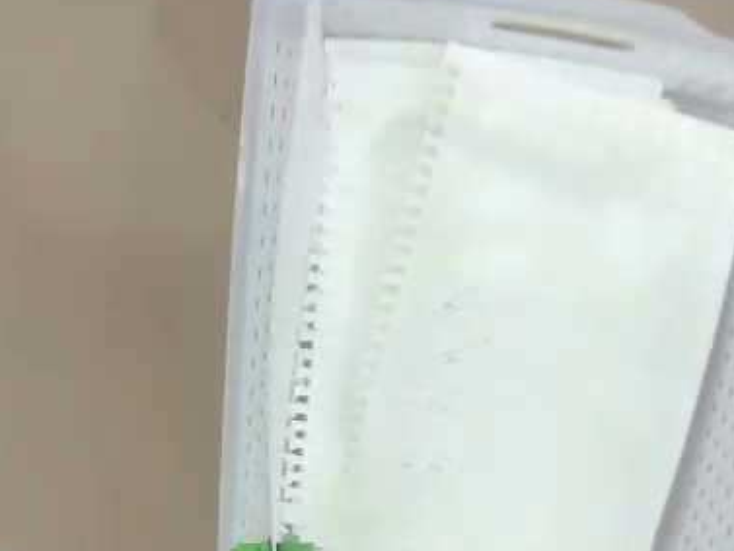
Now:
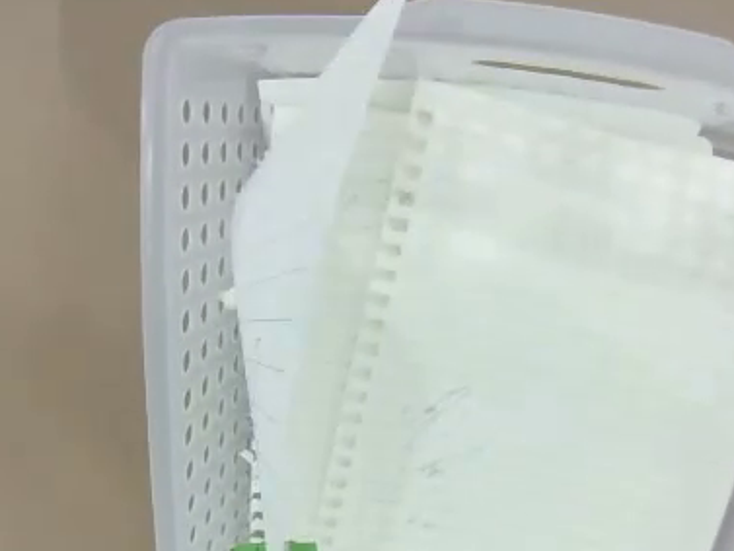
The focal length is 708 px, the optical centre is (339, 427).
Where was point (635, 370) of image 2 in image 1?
[615, 283]
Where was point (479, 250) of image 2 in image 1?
[490, 180]
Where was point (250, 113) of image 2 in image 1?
[322, 68]
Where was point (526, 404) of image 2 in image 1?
[526, 308]
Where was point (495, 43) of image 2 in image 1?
[509, 9]
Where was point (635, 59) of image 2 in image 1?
[609, 23]
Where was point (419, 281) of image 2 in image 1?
[442, 203]
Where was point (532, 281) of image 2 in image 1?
[531, 207]
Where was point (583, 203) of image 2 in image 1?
[572, 146]
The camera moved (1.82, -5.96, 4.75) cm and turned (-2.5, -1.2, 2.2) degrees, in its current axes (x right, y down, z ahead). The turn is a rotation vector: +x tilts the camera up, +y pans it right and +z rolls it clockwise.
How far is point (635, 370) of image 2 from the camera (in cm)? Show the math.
Same point in image 1: (615, 283)
Lens distortion: too large to triangulate
Estimated depth ~ 23.3 cm
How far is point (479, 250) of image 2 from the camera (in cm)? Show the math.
Same point in image 1: (490, 180)
Lens distortion: too large to triangulate
Estimated depth ~ 22.7 cm
